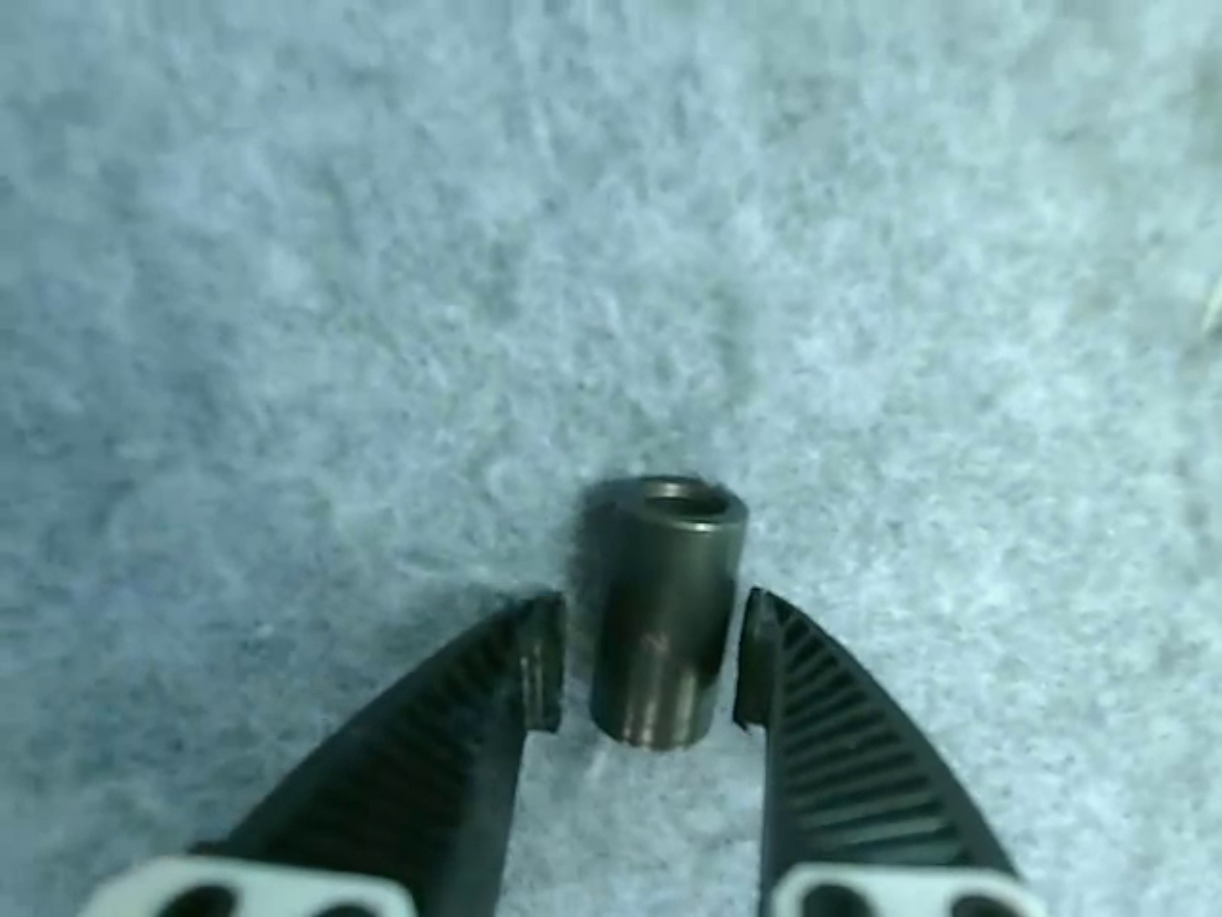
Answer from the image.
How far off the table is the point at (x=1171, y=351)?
approximately 0 mm
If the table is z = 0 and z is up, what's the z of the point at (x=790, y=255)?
approximately 0 mm
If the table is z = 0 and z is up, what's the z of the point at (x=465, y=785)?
approximately 42 mm
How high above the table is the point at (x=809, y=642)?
approximately 19 mm
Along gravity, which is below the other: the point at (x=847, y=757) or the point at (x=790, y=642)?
the point at (x=790, y=642)
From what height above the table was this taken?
approximately 115 mm
